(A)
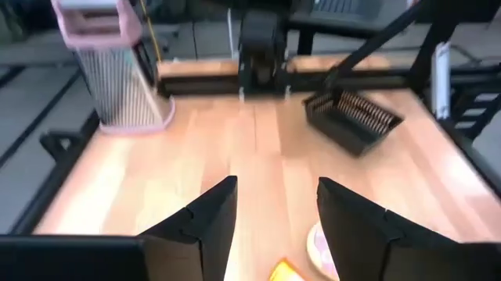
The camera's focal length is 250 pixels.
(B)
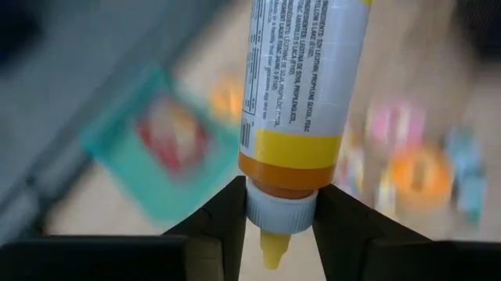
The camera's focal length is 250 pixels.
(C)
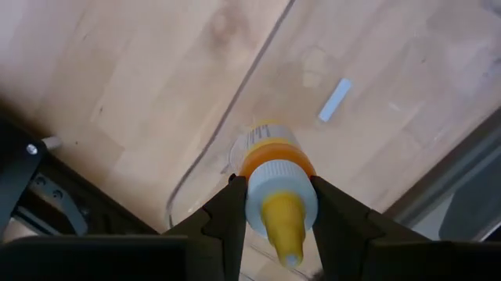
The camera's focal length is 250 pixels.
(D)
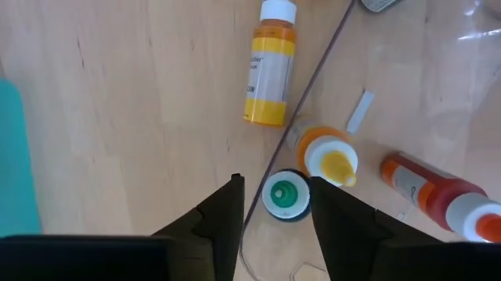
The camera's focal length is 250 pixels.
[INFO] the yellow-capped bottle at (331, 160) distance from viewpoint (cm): 13
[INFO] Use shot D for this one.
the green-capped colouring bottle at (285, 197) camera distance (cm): 15
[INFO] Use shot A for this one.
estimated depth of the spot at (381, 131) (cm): 48
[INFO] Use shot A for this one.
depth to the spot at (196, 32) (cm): 295
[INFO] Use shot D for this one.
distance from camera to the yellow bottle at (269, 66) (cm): 19
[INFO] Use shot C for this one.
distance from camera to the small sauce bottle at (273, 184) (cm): 9
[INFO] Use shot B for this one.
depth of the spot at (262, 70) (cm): 8
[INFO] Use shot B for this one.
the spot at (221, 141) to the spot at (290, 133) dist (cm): 39
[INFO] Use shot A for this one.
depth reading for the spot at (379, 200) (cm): 40
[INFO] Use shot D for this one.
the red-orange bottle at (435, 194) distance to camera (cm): 17
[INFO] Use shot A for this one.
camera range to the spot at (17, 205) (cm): 140
